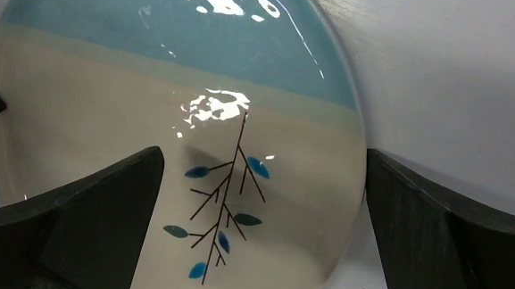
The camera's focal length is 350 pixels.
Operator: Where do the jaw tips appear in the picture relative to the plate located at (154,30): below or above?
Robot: Below.
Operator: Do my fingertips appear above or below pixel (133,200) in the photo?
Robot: Above.
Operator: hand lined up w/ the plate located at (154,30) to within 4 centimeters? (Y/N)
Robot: N.
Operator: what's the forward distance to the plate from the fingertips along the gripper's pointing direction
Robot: Approximately 4.9 centimeters.
